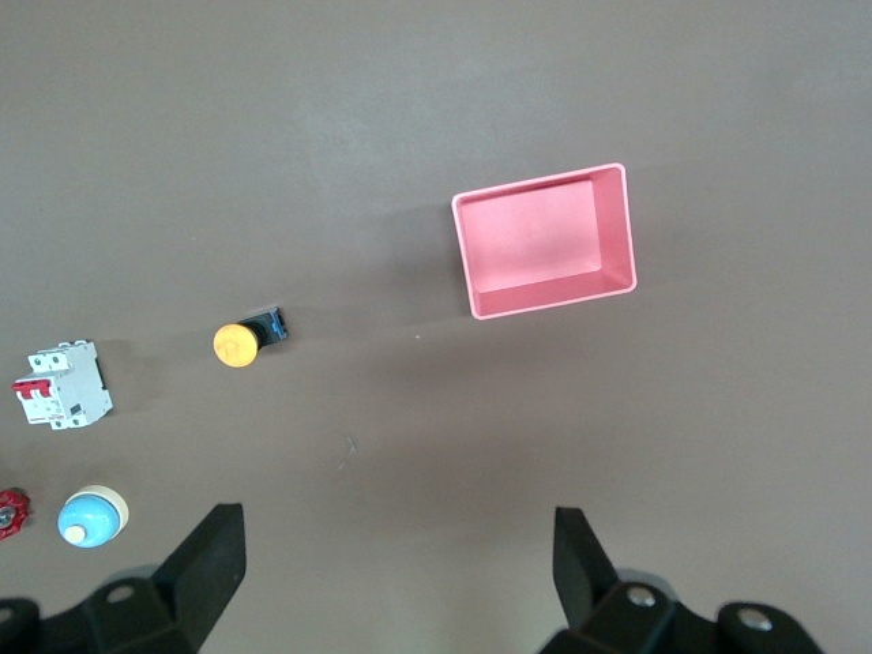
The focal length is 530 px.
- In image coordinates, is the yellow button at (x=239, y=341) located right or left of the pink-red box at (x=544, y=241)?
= left
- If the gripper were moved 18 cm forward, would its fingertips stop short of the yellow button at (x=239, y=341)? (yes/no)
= Yes.
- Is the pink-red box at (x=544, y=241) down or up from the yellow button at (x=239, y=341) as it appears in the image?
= up
